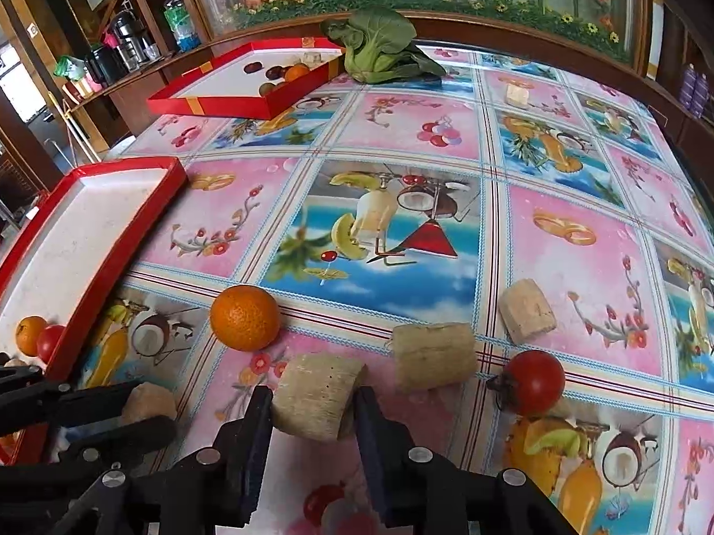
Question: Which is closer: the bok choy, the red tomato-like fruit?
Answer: the red tomato-like fruit

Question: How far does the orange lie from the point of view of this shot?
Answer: 0.145 m

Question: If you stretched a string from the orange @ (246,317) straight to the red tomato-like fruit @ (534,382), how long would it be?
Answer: 0.130 m

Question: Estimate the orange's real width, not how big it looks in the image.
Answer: 0.036 m

